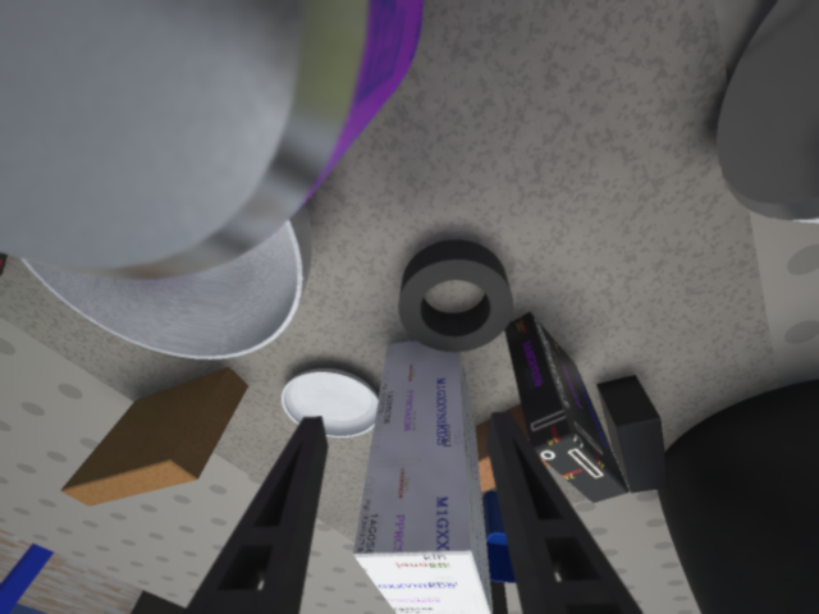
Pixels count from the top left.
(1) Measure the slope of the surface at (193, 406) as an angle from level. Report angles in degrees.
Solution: 90 deg
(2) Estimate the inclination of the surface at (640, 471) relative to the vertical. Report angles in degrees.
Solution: 90 deg
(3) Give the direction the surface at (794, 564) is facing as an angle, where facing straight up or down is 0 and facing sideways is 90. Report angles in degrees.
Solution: 89 deg
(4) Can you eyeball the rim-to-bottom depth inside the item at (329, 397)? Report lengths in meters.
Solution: 0.008 metres
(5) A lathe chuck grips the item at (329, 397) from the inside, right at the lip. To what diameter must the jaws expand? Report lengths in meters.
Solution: 0.059 metres
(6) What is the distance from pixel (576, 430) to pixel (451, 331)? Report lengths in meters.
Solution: 0.069 metres
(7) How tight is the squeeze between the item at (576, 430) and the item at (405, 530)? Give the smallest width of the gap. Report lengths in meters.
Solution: 0.025 metres
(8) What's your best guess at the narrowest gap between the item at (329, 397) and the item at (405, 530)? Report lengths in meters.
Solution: 0.014 metres
